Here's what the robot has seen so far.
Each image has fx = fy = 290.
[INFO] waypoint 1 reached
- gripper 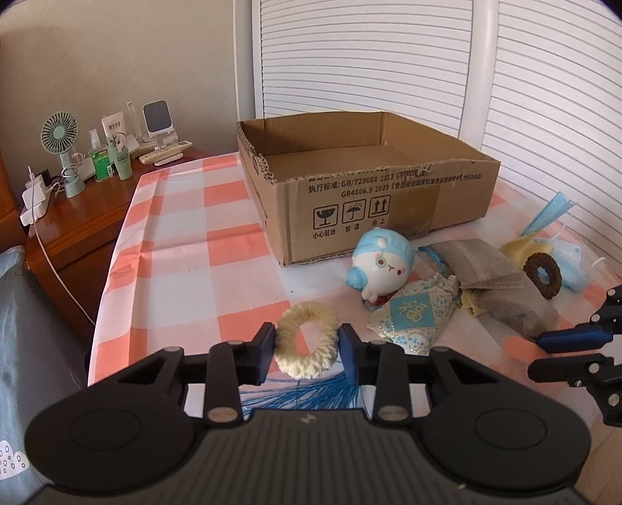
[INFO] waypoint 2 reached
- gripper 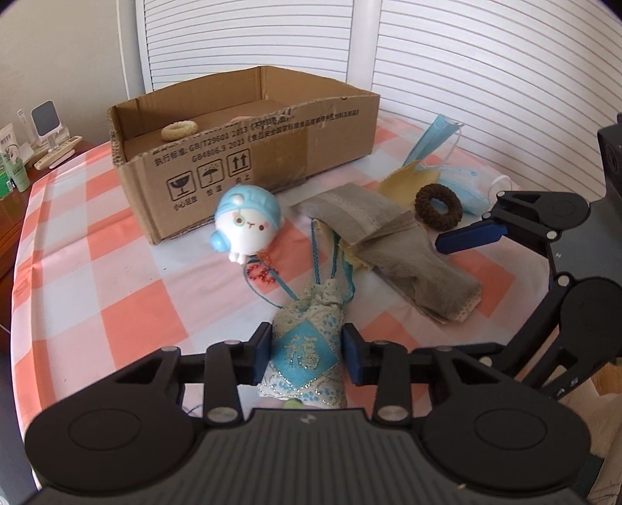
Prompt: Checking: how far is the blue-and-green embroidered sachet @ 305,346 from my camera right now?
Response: 13.2 cm

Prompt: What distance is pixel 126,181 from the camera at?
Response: 15.9 cm

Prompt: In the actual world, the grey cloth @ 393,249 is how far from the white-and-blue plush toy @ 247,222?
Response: 9.9 cm

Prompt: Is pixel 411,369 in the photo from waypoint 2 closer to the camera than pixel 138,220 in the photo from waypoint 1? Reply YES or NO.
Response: YES

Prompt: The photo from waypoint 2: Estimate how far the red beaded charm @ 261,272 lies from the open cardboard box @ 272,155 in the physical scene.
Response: 9.9 cm

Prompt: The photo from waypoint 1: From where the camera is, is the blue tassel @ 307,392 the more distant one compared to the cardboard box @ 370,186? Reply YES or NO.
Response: NO

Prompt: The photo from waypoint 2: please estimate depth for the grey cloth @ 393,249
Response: 19.4 cm

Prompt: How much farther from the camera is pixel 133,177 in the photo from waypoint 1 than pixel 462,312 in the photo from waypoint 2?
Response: 38.1 cm

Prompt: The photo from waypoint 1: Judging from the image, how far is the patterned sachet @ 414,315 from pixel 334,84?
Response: 71.3 cm

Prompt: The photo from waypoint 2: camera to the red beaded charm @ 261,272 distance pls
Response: 20.0 cm

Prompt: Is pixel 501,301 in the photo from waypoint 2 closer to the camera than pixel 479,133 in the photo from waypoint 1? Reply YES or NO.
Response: YES

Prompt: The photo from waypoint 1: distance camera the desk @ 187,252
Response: 25.4 cm

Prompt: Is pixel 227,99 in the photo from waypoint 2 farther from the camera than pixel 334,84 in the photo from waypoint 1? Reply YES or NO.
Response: NO

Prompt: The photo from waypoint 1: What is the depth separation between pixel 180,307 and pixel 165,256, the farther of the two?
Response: 4.2 cm

